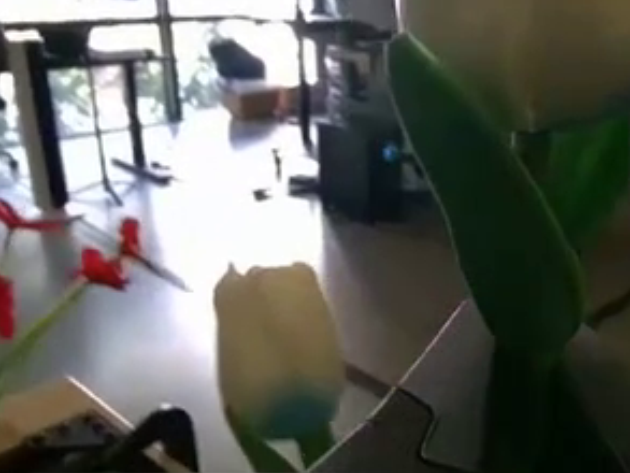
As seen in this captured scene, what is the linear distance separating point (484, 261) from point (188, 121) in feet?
16.239

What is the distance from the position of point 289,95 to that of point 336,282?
228.3cm

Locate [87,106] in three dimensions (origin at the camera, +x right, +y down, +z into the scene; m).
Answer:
(-1.280, -0.755, 4.337)

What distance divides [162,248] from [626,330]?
2.143 meters

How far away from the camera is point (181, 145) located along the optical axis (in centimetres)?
489.8

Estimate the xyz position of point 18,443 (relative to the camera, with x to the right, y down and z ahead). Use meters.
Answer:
(-0.246, 0.176, 0.657)

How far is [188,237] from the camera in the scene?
11.861 feet

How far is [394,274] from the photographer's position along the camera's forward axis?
3.025 metres

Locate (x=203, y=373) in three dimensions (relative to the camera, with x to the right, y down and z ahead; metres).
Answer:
(-0.352, 0.447, 2.429)

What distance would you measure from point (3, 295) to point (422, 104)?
14.06 inches

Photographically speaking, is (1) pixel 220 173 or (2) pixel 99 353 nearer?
(2) pixel 99 353

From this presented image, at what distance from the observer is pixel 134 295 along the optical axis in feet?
9.972

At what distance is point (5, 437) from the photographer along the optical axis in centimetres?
67.0

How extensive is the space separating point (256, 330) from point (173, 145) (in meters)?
4.830

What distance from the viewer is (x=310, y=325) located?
0.585 feet

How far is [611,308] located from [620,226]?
3.167 ft

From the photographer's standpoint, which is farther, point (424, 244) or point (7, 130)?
point (7, 130)

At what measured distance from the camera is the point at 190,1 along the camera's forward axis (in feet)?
15.732

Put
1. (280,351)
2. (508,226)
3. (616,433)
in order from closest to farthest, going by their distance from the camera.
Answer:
(616,433) → (508,226) → (280,351)

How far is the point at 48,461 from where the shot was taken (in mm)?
627

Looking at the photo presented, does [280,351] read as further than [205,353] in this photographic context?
No

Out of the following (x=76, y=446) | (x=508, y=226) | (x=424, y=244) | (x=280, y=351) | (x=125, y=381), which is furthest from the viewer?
(x=424, y=244)

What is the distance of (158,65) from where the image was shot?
4748mm
